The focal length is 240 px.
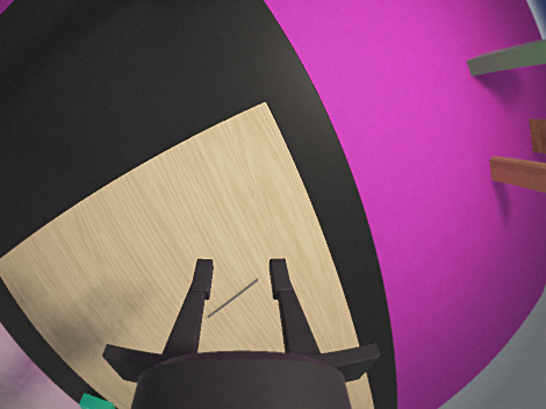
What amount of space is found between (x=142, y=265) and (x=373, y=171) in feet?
3.367

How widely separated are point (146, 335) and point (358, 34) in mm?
1246

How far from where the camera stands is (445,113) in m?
1.051

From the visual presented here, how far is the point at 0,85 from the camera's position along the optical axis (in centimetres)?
12.8

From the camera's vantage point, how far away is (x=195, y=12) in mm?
168

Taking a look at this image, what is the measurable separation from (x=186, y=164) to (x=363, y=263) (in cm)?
21.5

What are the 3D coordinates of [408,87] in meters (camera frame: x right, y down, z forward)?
(0.684, -0.544, 0.975)

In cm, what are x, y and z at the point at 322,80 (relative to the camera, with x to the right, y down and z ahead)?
(21.6, -49.7, 89.6)

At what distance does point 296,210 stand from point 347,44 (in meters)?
1.002

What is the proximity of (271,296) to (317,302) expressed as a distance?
0.186 feet

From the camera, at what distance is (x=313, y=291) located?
257 mm

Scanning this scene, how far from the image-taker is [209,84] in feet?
0.619

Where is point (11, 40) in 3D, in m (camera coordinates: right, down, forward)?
(-0.310, -0.200, 0.115)

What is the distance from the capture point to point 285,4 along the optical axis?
78.5 cm

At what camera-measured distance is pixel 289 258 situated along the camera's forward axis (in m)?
0.241

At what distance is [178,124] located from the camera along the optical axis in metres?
0.192

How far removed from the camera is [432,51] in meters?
0.958
